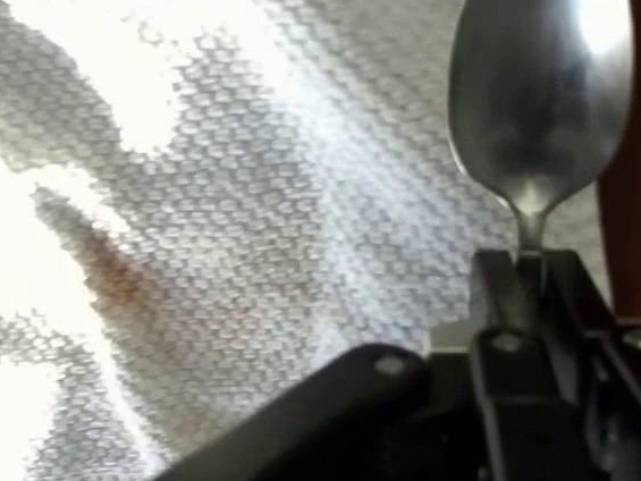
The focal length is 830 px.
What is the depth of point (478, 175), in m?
0.157
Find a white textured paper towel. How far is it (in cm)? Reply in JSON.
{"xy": [58, 187], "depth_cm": 23.8}
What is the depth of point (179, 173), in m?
0.230
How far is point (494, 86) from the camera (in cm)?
15.0
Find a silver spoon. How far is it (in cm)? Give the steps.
Position in the image: (541, 62)
Edges: (451, 78), (632, 88)
Apparent span = sqrt((632 - 451)**2 + (88 - 78)**2) = 181 px
True span ~ 3.2 cm
Distance = focal length * true span / apparent span = 830 * 3.2 / 181 = 14.7 cm
